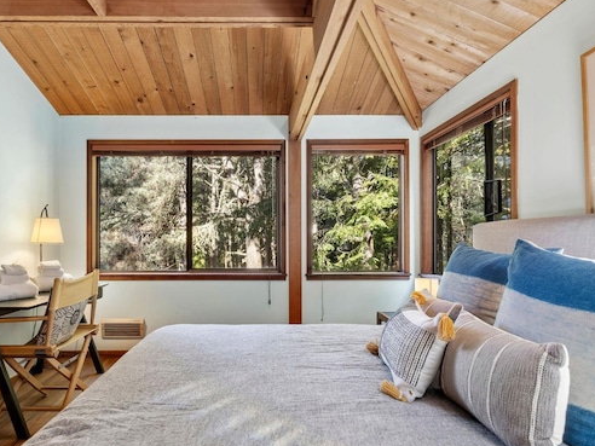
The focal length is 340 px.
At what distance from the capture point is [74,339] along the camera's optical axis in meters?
2.13

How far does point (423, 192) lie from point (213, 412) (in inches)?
114

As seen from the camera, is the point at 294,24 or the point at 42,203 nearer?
the point at 294,24

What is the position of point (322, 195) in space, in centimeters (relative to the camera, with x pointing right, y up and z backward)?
(23, 27, -342)

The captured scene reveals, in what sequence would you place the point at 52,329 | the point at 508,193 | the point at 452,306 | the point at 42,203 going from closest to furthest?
1. the point at 452,306
2. the point at 52,329
3. the point at 508,193
4. the point at 42,203

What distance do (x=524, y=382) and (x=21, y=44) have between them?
3531 mm

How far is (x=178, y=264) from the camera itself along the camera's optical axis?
3266mm

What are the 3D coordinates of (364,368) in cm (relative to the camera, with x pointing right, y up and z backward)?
(26, -57, -137)

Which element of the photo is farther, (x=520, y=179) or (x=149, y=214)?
(x=149, y=214)

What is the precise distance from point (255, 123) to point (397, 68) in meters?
1.31

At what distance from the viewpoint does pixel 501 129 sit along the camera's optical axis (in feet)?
7.77

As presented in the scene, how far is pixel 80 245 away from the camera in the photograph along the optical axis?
10.2 feet

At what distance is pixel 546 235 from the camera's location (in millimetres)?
1654

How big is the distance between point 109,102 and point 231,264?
6.20 ft

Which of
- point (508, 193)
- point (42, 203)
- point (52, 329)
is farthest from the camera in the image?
point (42, 203)

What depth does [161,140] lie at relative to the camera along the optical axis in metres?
3.20

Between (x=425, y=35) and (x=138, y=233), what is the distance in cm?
289

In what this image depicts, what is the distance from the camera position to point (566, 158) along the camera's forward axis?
71.1 inches

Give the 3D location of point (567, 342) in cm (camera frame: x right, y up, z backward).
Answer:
(66, -30, -92)

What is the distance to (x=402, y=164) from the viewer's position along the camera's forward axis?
3.48 metres

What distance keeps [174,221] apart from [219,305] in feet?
3.04

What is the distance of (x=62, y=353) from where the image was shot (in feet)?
9.90

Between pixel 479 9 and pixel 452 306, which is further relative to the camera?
pixel 479 9
